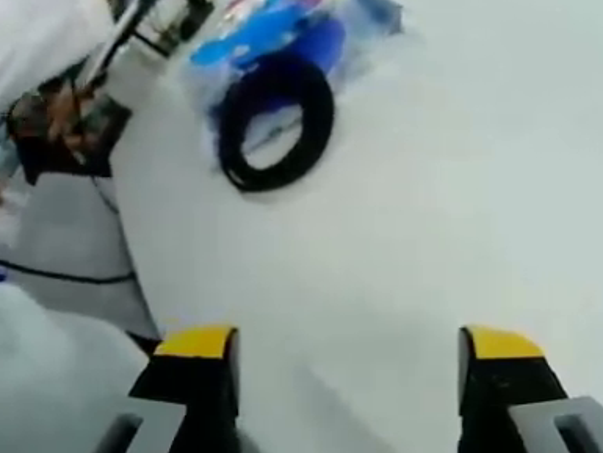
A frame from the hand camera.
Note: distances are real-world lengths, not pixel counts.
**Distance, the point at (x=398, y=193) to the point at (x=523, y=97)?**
Approximately 8.7 centimeters.

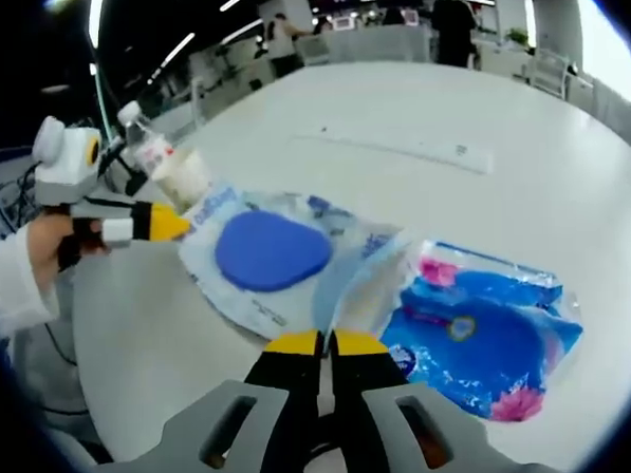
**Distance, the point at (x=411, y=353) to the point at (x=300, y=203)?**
Approximately 15.5 centimeters.

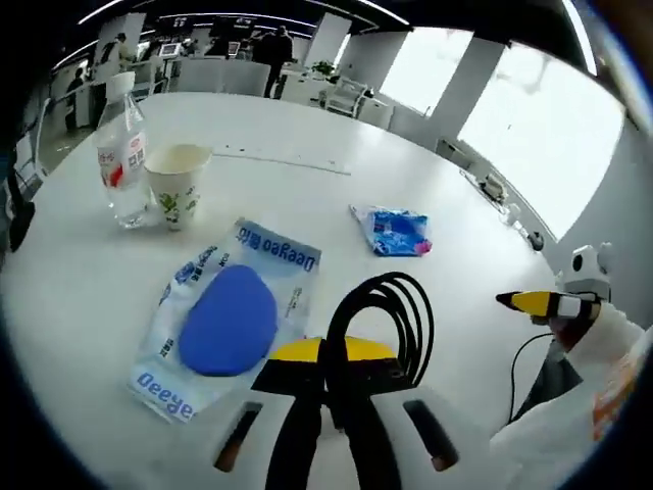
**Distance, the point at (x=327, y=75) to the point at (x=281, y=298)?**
Approximately 366.6 centimeters.

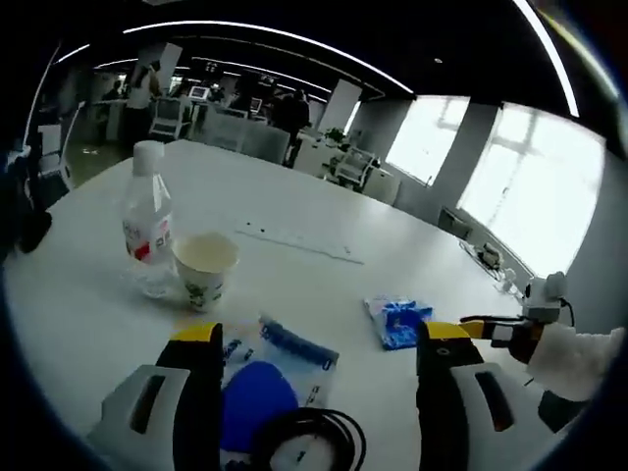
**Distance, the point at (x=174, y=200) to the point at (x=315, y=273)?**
Approximately 33.6 centimeters.

